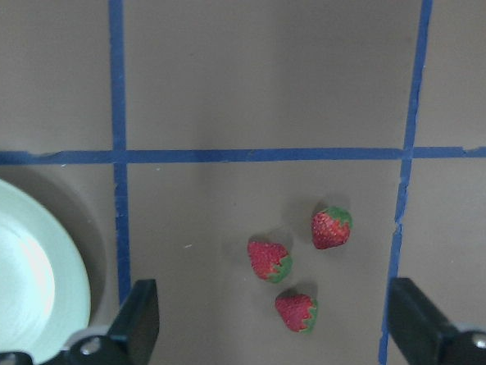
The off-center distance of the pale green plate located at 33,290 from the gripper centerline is 17.3 centimeters left.
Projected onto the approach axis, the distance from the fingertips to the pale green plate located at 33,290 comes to 11.6 centimeters.
